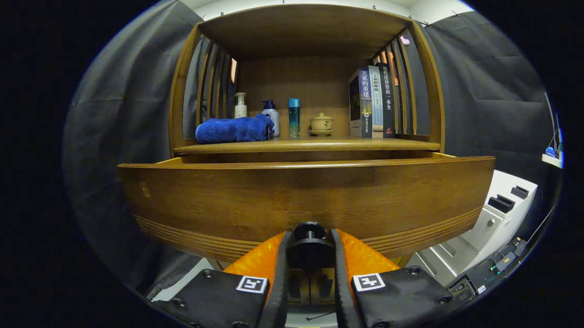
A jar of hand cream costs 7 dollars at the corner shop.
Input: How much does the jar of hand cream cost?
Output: 7 dollars
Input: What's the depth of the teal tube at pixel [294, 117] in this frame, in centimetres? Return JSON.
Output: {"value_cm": 56}
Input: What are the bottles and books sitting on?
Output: They are on a shelf of a wooden cabinet.
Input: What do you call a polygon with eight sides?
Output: A polygon with eight sides is called an octagon.
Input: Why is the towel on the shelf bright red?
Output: It's actually blue.
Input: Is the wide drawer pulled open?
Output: Yes, the drawer is pulled out from the cabinet.
